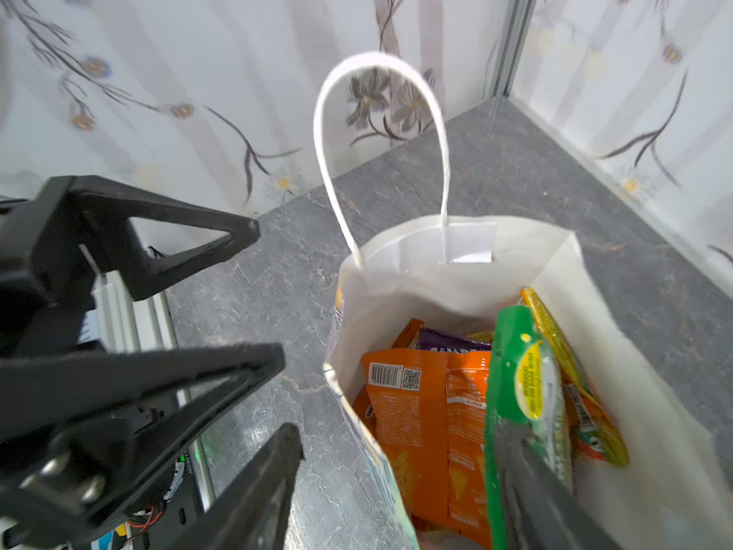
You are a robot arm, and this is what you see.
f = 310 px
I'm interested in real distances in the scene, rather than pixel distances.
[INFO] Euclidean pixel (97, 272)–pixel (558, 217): 22 inches
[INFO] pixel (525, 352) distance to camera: 5 inches
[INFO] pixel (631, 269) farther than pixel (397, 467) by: 6 inches
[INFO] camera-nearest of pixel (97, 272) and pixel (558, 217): Pixel (97, 272)
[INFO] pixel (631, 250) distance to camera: 17 inches
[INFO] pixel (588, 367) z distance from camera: 9 inches
